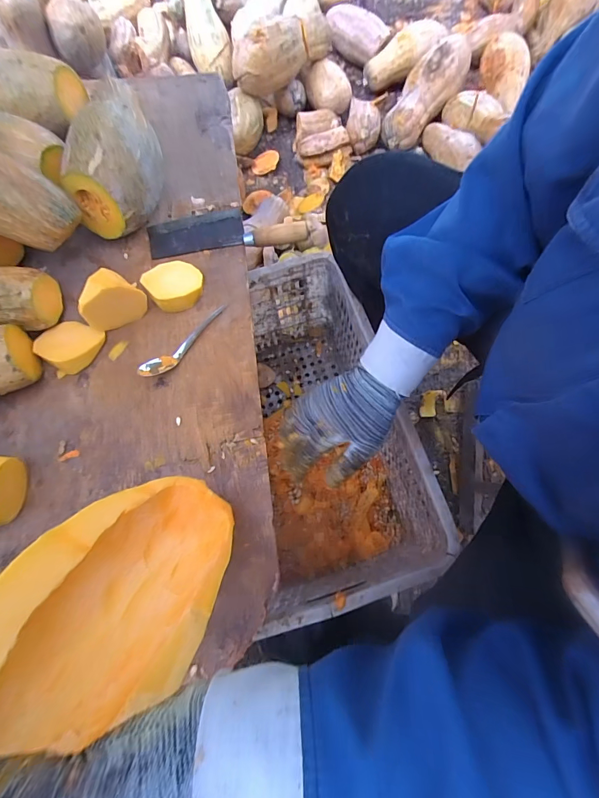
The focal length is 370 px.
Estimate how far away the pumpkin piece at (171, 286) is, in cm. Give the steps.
Edges: (139, 282), (203, 282)
Real size ≈ 9.3 cm
Size in the image = 203 − 139 = 64 px
Depth = focal length × real size / size in the image = 370 × 9.3 / 64 = 53.8 cm
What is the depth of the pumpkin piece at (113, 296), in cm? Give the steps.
Edges: (86, 280), (143, 316)
Real size ≈ 9.4 cm
Size in the image = √((143 − 86)² + (316 − 280)²) = 67 px
Depth = focal length × real size / size in the image = 370 × 9.4 / 67 = 51.9 cm
